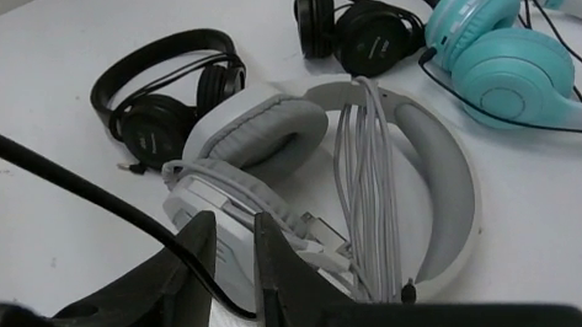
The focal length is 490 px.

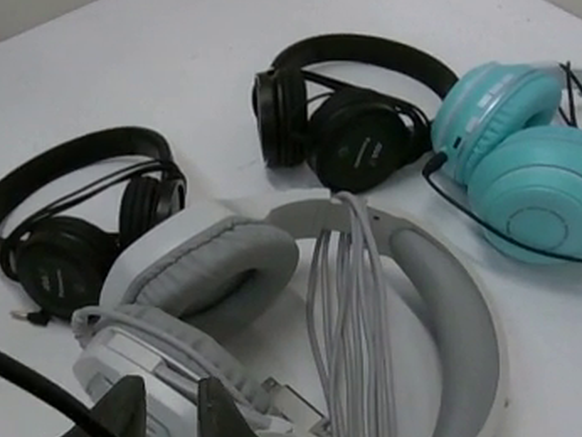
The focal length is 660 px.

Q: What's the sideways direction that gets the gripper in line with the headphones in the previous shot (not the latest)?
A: left
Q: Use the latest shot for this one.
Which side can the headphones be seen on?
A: left
